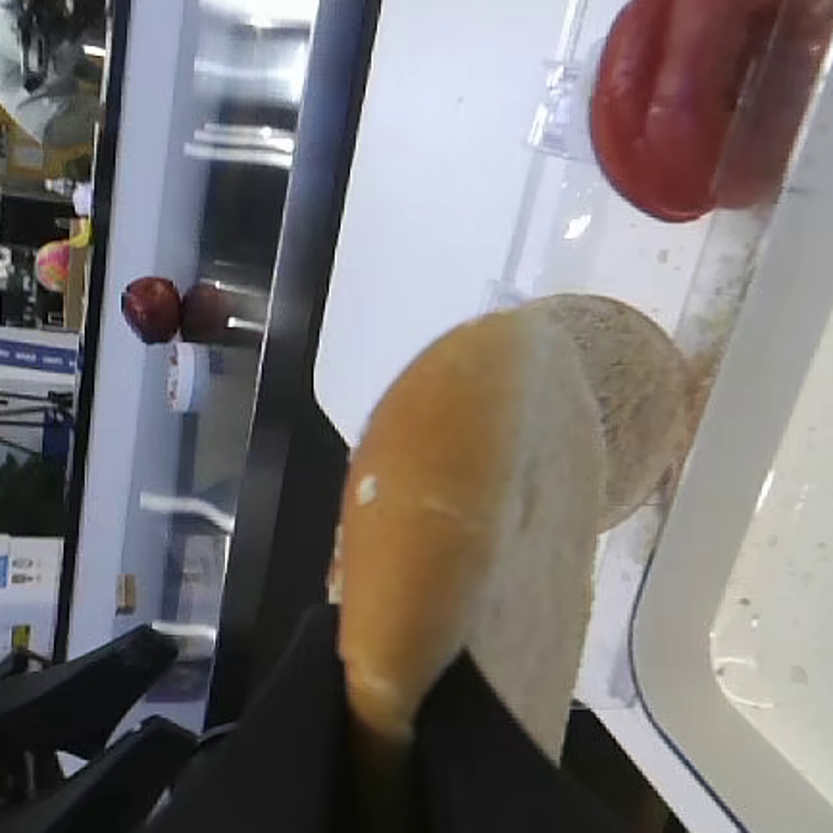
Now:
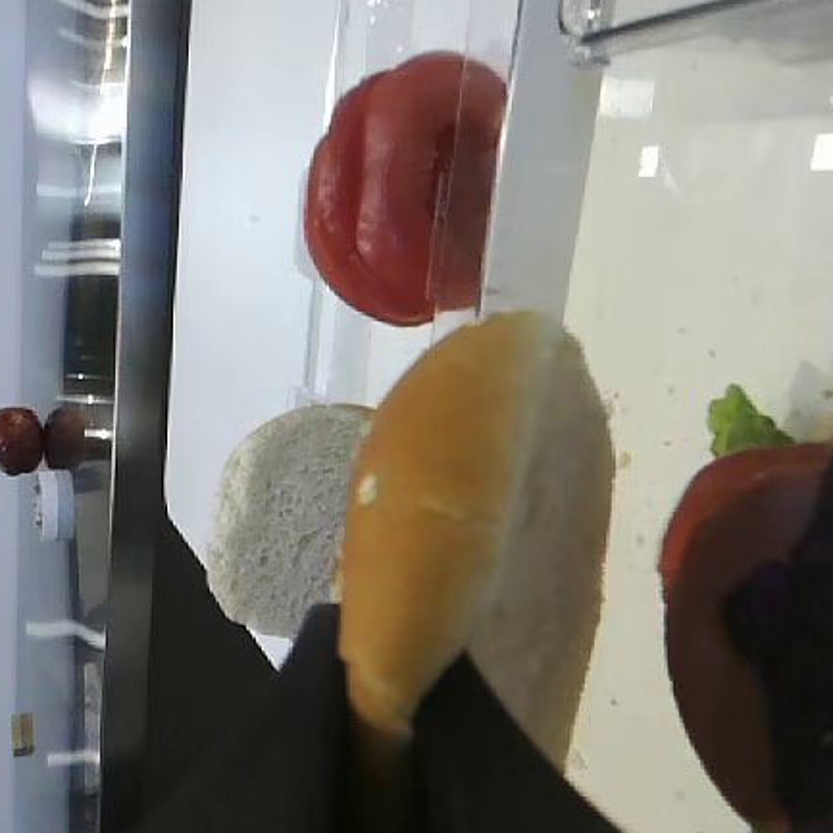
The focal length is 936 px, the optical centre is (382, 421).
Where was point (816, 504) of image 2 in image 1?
out of view
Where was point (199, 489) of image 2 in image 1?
[356, 376]
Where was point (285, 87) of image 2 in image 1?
out of view
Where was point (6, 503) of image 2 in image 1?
[131, 372]
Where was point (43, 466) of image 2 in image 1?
[178, 338]
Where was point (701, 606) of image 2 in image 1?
out of view
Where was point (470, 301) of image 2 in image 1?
[759, 199]
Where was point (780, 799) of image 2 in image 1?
on the gripper
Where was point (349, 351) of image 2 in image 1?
[567, 247]
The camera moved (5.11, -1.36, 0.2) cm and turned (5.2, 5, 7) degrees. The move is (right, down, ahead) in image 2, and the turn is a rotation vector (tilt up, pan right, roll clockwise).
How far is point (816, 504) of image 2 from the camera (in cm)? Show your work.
In image 1: out of view, so can't triangulate
Estimated depth ≈ 14.5 cm
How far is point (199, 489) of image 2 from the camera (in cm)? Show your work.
In image 1: (356, 376)
Lens distortion: small
Without the rotation = (356, 376) rotated by (-5.2, -5, -7) degrees = (274, 469)
Shift in x = 274 - 199 = 75 px
Pixels from centre = 274 - 382 = -108 px
Depth = (focal length · move right - pixels from centre · move ahead) / shift = (936 · 5.11 - (-108) · 0.2) / 75 = (4782.96 - (-21.6)) / 75 = 4804.56 / 75 = 64.1 cm
